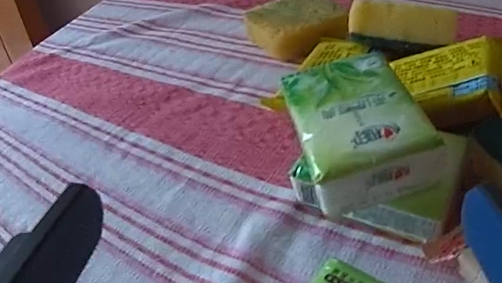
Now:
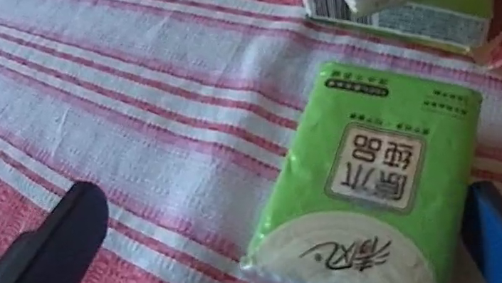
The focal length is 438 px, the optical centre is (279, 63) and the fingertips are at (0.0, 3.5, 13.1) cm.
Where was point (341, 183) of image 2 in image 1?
out of view
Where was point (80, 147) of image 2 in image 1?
[99, 280]
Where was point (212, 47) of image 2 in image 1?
[216, 217]
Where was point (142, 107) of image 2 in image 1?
[153, 258]
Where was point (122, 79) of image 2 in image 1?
[140, 231]
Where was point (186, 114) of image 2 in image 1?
[189, 270]
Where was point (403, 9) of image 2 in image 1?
[371, 208]
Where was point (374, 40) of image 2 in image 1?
[349, 227]
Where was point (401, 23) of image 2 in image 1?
[370, 217]
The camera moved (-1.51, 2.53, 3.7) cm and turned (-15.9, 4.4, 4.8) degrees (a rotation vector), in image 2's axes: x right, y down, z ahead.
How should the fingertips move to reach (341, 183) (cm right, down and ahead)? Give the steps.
In image 1: out of view, so can't triangulate
Depth by eye: about 9.9 cm
Right of the camera = (x - centre x) * depth / focal length = (341 - 279) * 9.9 / 438 = 1.4 cm
Down from the camera = (y - centre y) * depth / focal length = (183 - 63) * 9.9 / 438 = 2.7 cm
From the fingertips = (right, down, depth) - fingertips = (1.4, 2.7, 9.9) - (0.0, 3.5, 13.1) = (1.4, -0.8, -3.2) cm
If I closed now, would that point be between the fingertips? maybe
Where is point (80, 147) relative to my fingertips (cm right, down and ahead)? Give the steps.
In image 1: (99, 280)
Lens distortion: too large to triangulate
Depth by eye: about 14.7 cm
Right of the camera: about -7.3 cm
Down from the camera: about 3.1 cm
From the fingertips = (right, down, depth) - fingertips = (-7.3, 3.1, 14.7) - (0.0, 3.5, 13.1) = (-7.3, -0.4, 1.6) cm
If I closed now, would that point be between the fingertips? no
